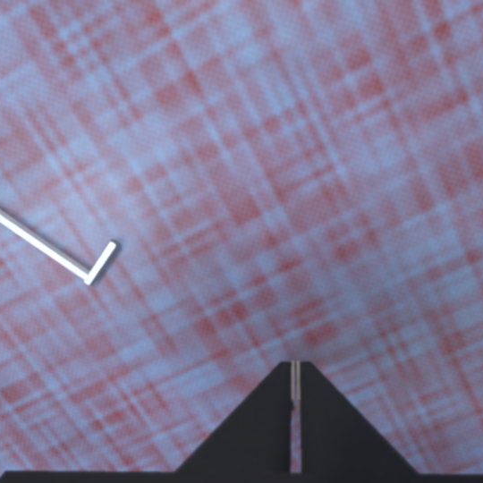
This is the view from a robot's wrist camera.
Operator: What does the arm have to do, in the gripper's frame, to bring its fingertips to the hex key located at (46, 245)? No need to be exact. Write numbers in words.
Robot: Left by eighty-three millimetres, then up by forty-three millimetres, then forward by two millimetres
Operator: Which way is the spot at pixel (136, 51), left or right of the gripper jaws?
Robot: Left
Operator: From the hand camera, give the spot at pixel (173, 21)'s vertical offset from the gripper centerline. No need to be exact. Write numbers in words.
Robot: Up by one hundred ten millimetres
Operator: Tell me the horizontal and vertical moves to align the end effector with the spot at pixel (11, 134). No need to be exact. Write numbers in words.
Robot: Left by ninety millimetres, then up by seventy-nine millimetres
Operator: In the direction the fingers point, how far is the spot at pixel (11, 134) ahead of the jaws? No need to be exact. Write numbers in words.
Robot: Six millimetres
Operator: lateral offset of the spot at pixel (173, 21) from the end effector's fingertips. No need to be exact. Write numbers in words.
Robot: Left by thirty-six millimetres
